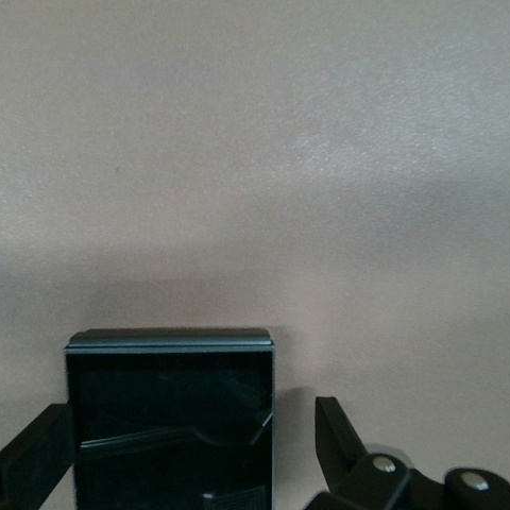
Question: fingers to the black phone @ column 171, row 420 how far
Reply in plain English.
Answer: The black phone @ column 171, row 420 lies roughly 3 cm from the fingertips.

